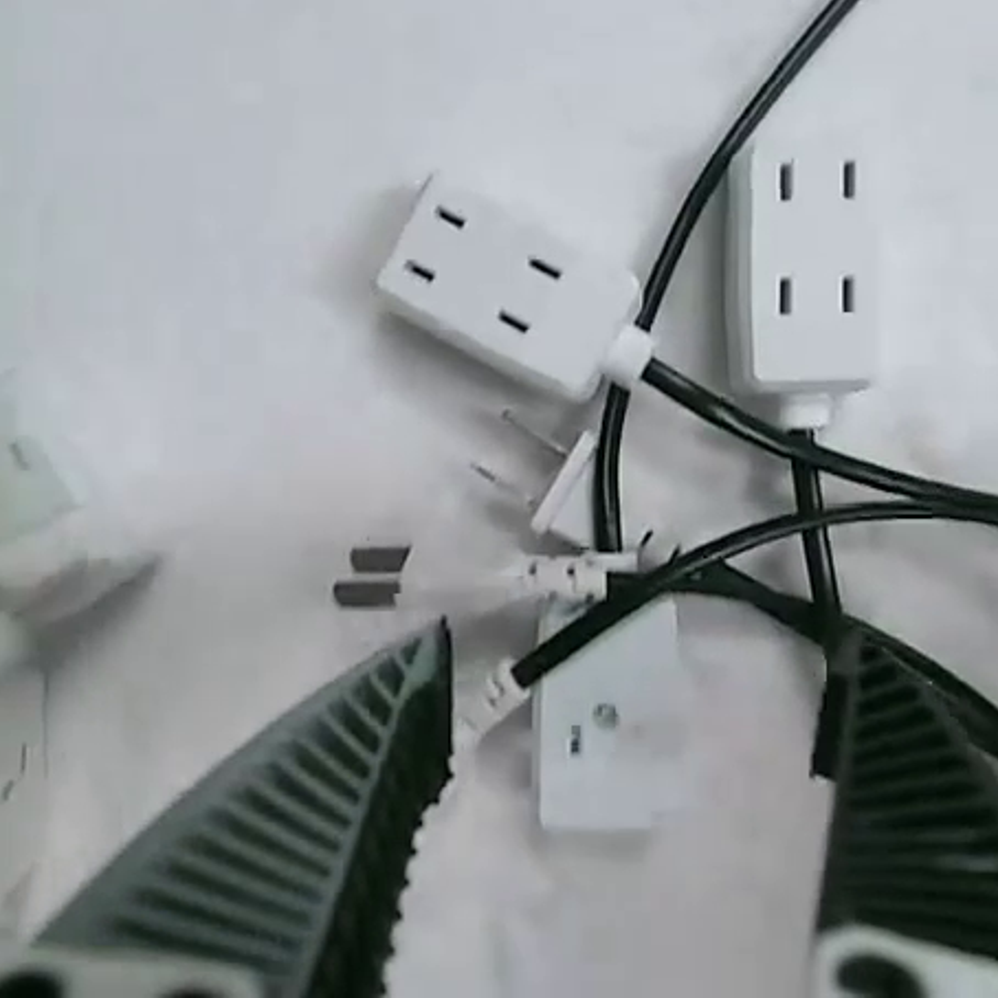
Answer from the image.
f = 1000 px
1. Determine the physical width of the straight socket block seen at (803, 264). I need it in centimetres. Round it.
Approx. 3 centimetres.
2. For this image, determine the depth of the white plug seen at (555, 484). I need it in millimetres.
Approx. 195 millimetres.
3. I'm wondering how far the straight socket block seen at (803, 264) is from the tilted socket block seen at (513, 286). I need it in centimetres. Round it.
Approx. 6 centimetres.
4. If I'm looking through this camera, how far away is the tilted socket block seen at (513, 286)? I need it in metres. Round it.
Approx. 0.18 metres.
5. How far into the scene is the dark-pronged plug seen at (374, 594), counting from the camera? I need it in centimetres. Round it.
Approx. 21 centimetres.
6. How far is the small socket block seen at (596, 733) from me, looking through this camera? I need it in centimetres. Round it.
Approx. 19 centimetres.
